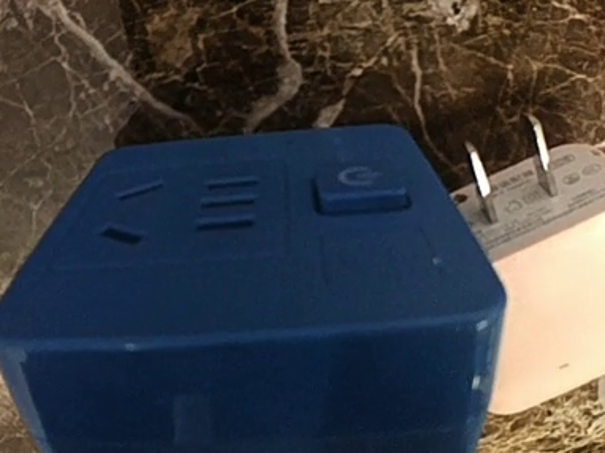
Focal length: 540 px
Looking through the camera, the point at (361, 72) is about 9.8 cm away.
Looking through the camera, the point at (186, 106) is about 9.9 cm away.
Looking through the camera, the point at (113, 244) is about 6.8 cm away.
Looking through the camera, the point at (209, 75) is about 9.7 cm away.
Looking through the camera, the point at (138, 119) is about 10.0 cm away.
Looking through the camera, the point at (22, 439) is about 14.8 cm away.
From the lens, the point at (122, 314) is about 5.6 cm away.
